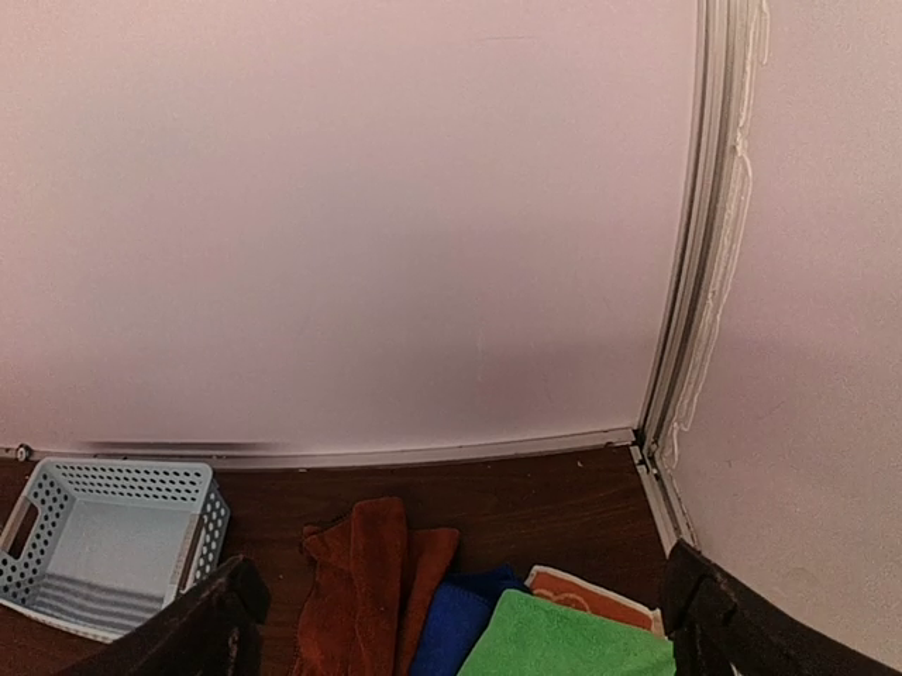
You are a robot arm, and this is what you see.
What is the lateral distance, with direction, from the gripper tips to the green towel at [540, 637] (inches)?

2.3 to the right

In the robot's wrist image, does the tool tip move up or down to aim at the blue towel at [465, 599]?

down

distance camera the blue towel at [465, 599]
Use inches. Leave out the unit.

14.2

How far to go forward till I'm level with the green towel at [540, 637] (inches)? Leave out the unit.

4.8

